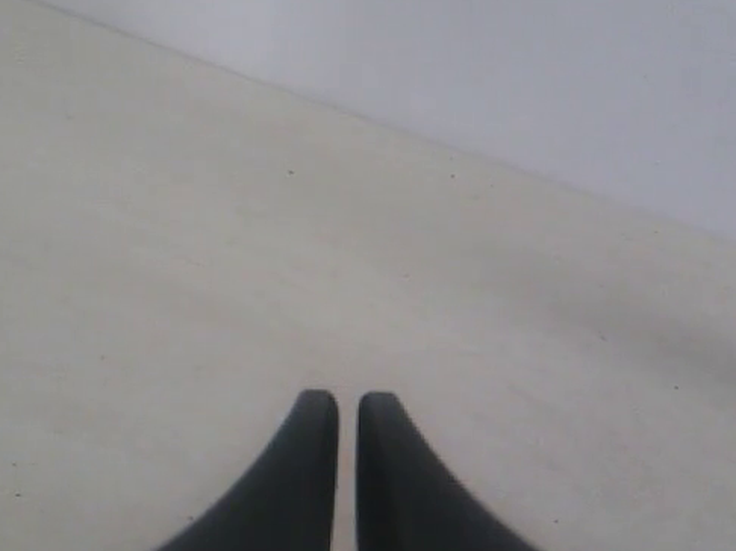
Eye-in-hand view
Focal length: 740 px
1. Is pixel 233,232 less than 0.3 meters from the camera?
No
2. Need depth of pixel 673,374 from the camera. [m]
0.483 meters
